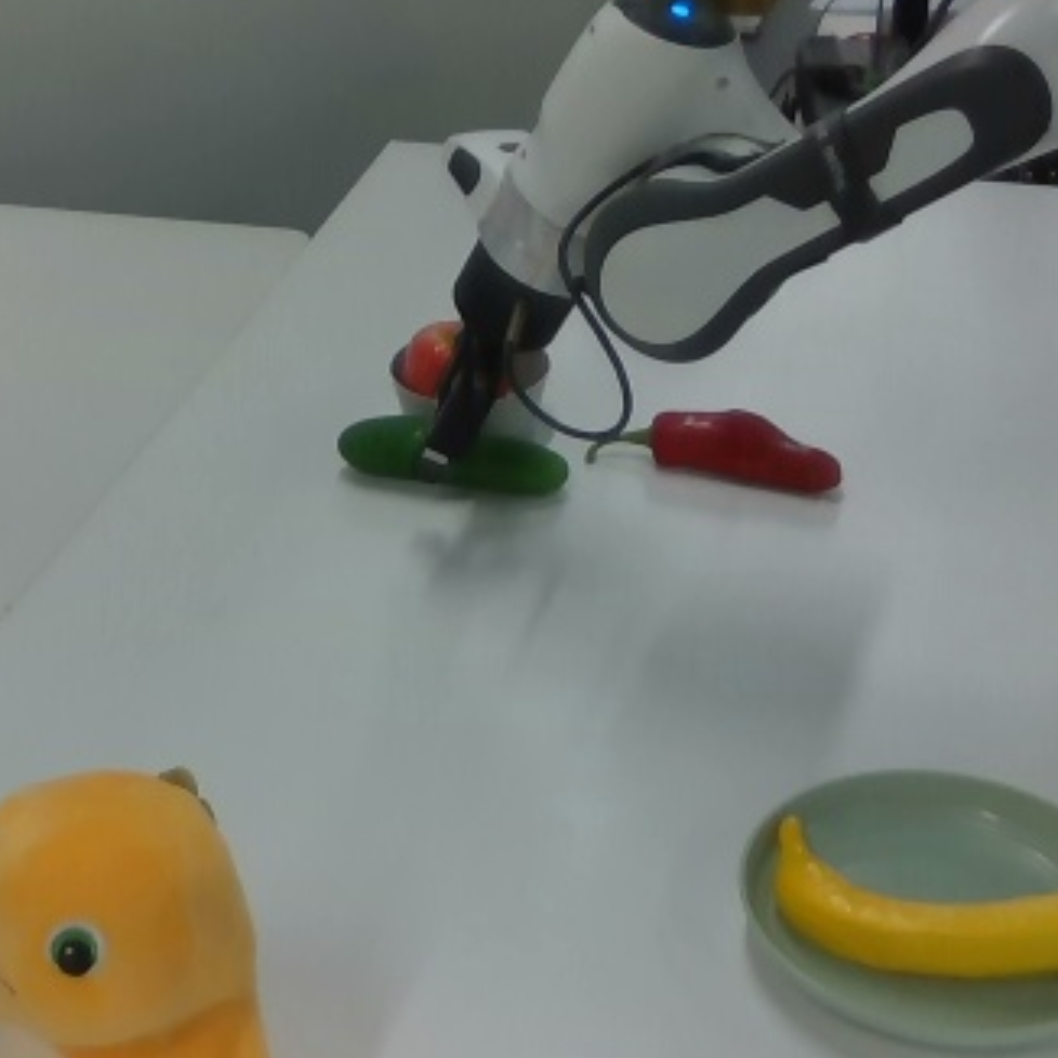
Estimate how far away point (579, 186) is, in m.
1.162
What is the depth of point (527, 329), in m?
1.247
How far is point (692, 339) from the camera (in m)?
1.084
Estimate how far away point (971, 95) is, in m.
0.965
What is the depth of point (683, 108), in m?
1.116
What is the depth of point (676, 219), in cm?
105.6
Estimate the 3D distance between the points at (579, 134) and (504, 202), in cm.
7.6
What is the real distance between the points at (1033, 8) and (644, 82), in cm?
21.8
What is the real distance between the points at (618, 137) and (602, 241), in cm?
8.0
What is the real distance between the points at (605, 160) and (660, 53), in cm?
7.0
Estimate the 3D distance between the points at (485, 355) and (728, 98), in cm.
23.0
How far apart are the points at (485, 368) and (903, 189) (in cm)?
32.9
